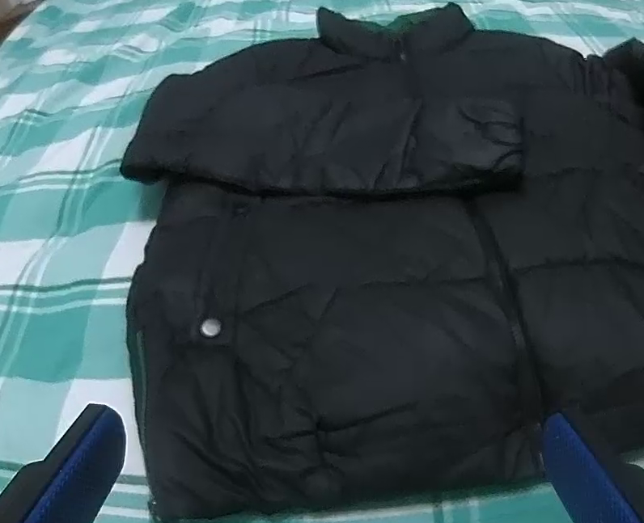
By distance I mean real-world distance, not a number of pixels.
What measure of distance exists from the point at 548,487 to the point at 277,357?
0.626 ft

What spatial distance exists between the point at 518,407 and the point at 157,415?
0.214 meters

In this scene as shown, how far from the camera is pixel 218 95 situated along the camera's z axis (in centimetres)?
52.7

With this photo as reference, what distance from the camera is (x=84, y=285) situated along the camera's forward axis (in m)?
0.405

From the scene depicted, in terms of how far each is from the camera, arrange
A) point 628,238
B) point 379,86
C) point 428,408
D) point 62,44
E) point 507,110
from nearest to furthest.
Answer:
point 428,408
point 628,238
point 507,110
point 379,86
point 62,44

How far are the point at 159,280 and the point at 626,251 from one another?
34.9 centimetres

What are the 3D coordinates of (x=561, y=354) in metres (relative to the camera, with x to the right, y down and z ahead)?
(0.143, 0.056, 0.271)

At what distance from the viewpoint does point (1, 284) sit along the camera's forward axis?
418 mm

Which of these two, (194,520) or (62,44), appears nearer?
(194,520)

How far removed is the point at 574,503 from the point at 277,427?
0.678 feet

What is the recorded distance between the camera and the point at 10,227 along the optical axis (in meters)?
0.477

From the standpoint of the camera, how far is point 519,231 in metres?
0.347

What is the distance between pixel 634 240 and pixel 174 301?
0.346m

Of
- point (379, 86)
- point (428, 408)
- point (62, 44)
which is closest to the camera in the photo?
point (428, 408)

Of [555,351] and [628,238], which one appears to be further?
[628,238]

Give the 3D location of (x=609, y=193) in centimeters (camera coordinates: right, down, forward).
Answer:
(24.0, -5.8, 36.5)

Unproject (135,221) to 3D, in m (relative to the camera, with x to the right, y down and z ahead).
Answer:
(-0.180, -0.039, 0.457)

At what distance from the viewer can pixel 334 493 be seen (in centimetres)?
25.3

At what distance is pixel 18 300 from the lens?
1.321 feet

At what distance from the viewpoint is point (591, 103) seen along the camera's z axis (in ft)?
1.565

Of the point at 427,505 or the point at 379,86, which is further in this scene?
the point at 379,86

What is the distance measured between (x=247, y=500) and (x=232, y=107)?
370 millimetres

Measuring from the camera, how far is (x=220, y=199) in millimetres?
417
